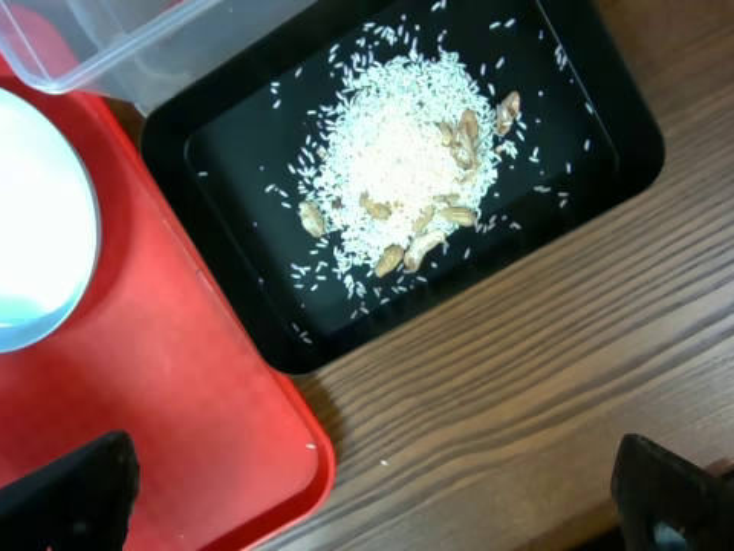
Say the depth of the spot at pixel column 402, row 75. 31.8 centimetres
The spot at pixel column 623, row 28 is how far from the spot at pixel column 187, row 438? 40.7 centimetres
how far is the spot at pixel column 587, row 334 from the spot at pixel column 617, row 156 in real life 11.8 centimetres
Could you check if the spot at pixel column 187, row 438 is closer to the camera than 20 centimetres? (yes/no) no
